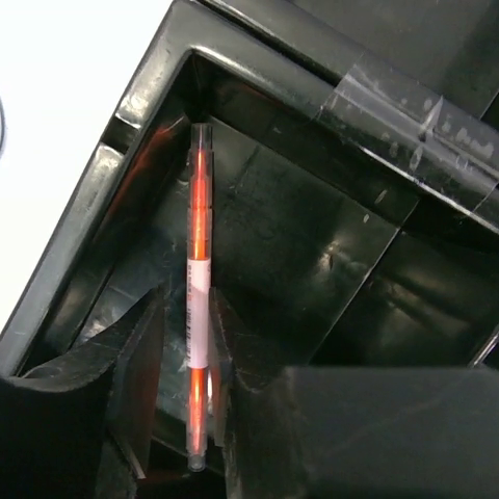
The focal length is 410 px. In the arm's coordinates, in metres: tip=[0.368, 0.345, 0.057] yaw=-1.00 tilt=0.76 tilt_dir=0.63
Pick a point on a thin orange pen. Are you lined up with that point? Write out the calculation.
Thin orange pen: pixel (202, 158)
Where the gripper would land, going straight down: (188, 289)
Gap right in the picture ≈ 0.006 m
Gap up in the picture ≈ 0.051 m
Picture right, in the arm's axes = (cos(yaw), sin(yaw)) = (cos(-1.00), sin(-1.00)) = (0.540, -0.841)
Picture up, in the arm's axes = (-sin(yaw), cos(yaw)) = (0.841, 0.540)
Move = gap right × picture right + gap up × picture up = 0.006 × (0.540, -0.841) + 0.051 × (0.841, 0.540) = (0.046, 0.022) m
Target = tip + move = (0.368, 0.345) + (0.046, 0.022) = (0.414, 0.367) m
Length of the move = √(0.046² + 0.022²) = 0.051 m
Lined up (within 0.02 m)? 0.051 ≥ 0.02, so no
